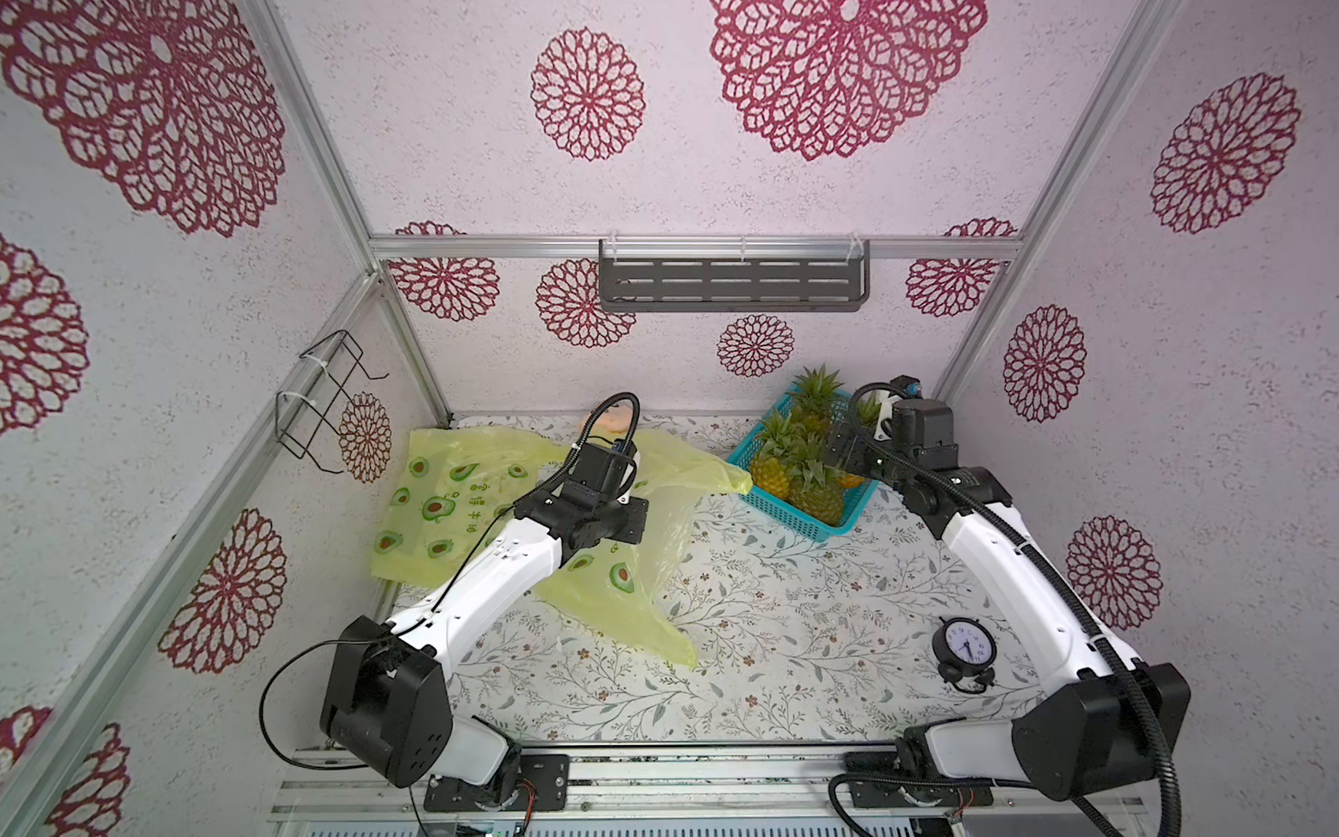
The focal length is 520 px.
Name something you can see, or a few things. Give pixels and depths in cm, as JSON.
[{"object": "small black alarm clock", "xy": [962, 649], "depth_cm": 85.8}]
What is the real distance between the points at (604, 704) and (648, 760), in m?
0.11
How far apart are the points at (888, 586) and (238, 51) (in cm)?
127.3
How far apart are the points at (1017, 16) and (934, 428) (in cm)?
61.4
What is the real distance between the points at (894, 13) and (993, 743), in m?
0.92
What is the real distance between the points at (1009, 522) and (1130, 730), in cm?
19.2
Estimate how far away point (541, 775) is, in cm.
75.9
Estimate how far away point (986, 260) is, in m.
1.00
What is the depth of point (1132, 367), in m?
0.76
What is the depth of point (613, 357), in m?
1.17
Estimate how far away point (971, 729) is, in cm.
58.2
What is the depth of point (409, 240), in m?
0.94
